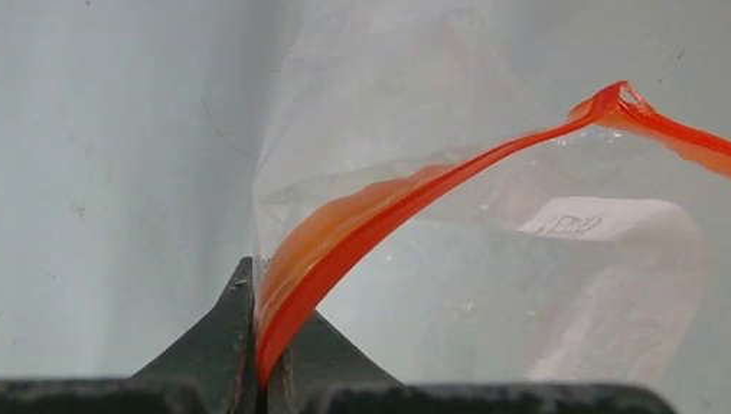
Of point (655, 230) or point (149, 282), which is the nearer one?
point (149, 282)

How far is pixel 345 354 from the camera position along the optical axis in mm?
91

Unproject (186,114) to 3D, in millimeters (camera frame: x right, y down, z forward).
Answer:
(-109, -56, 365)

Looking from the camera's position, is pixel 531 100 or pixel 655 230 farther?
pixel 655 230

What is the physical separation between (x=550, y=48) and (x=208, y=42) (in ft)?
0.64

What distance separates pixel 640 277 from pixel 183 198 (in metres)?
0.28

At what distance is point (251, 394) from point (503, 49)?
1.045 feet

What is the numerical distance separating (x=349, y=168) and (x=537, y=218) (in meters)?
0.12

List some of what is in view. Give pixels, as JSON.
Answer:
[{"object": "clear zip-top bag", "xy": [466, 280]}]

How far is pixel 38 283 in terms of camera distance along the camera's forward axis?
0.38 m

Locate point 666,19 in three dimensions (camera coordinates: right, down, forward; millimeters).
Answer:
(159, -101, 355)

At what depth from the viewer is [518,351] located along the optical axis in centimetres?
40.8

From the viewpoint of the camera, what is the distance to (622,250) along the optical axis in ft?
1.35

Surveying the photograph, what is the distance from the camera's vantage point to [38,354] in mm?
382

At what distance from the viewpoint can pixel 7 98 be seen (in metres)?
0.37

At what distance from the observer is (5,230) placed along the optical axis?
0.37 m

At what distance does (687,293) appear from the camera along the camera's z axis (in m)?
0.39
